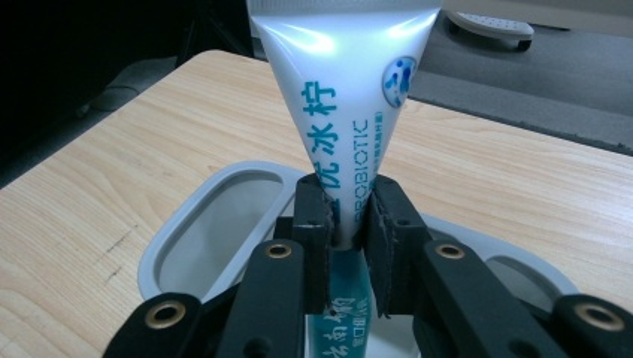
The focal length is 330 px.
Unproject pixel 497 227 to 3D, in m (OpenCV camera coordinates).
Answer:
(0.143, 0.038, 0.253)

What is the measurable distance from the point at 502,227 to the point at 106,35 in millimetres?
1480

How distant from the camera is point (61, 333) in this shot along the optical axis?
0.214m

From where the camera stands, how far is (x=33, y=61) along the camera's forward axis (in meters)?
1.067

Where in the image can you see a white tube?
[344, 97]

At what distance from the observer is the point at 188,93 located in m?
0.392

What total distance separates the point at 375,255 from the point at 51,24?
4.650 feet

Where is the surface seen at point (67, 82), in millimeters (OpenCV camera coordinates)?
(-919, -356, 1193)

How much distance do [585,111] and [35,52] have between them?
6.424 feet

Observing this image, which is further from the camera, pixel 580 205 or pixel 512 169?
pixel 512 169

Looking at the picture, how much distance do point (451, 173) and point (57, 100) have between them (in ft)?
4.704

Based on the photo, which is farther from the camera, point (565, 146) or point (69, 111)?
point (69, 111)

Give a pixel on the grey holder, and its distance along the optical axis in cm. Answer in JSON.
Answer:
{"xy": [175, 246], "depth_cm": 13.6}

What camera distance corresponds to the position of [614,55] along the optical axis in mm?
1449

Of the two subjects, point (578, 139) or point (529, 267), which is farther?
point (578, 139)

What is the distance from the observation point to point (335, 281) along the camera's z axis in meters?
0.095

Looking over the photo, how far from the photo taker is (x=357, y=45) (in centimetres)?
6.8

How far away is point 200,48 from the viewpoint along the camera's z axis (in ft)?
4.319

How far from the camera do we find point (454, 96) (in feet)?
4.313
